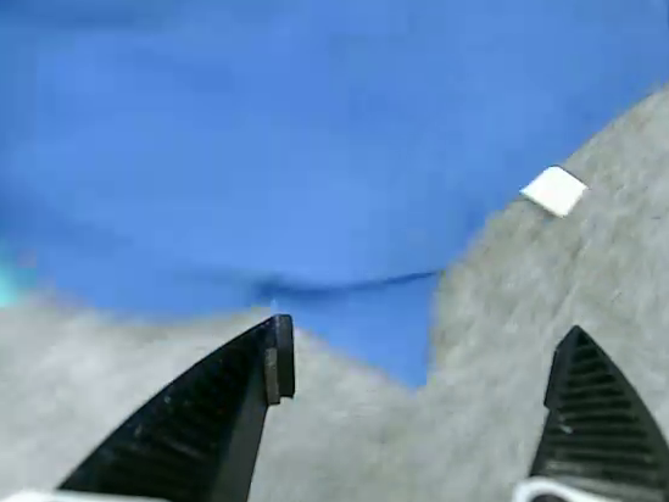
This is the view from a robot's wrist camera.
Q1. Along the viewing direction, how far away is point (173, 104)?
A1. Maybe 7.5 in.

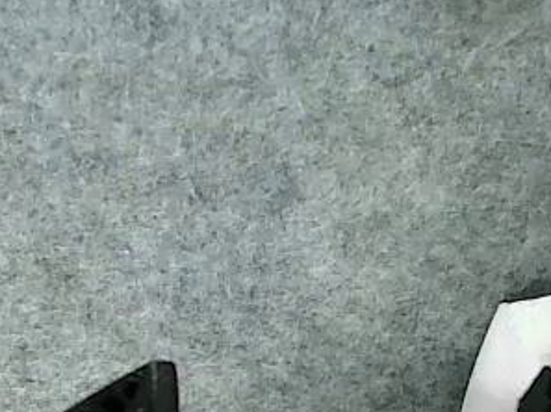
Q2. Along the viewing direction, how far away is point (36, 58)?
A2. Maybe 7.4 in.

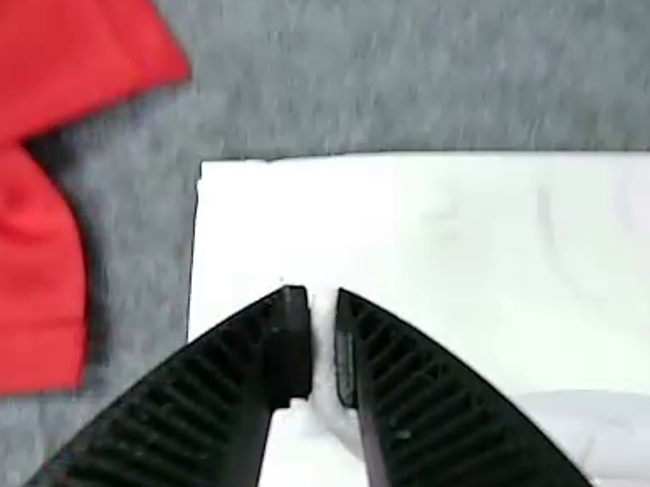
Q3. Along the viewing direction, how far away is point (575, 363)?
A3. Maybe 8.5 in.

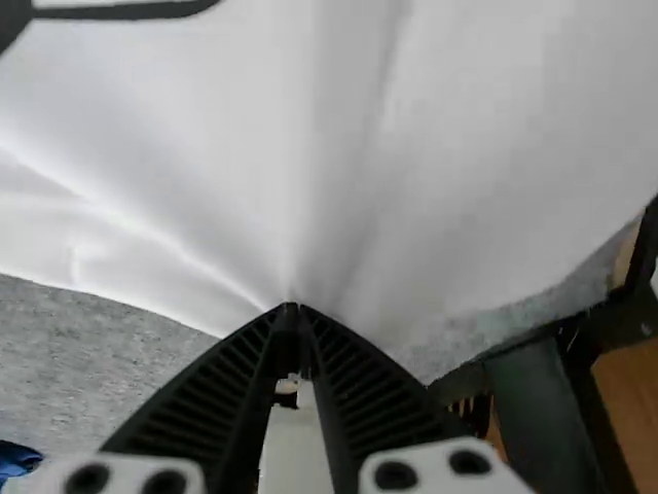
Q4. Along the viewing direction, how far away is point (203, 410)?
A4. Maybe 3.5 in.

